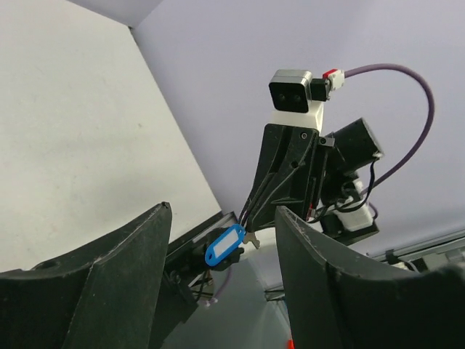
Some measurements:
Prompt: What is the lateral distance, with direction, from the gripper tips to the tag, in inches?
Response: left by 0.2

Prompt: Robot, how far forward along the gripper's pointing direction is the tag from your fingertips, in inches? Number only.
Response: 1.1

